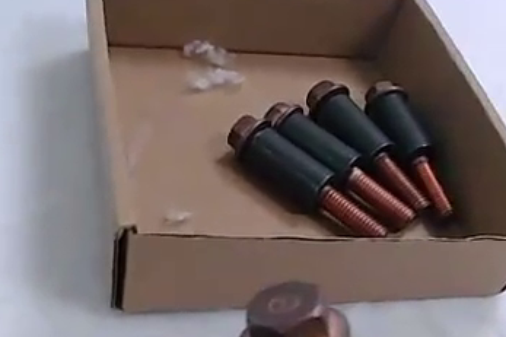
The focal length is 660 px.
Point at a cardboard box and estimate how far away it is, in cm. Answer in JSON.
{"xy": [298, 31], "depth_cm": 35.0}
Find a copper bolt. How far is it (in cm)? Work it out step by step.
Pixel: (397, 181)
Opposite edges: (376, 158), (422, 209)
Size in pixels = sqrt((422 - 376)**2 + (209 - 158)**2) = 69 px
Real size ~ 3.1 cm
Depth = focal length * real size / size in pixels = 660 * 3.1 / 69 = 29.7 cm
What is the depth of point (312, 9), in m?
0.34
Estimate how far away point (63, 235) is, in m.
0.26
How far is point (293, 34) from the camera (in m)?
0.35
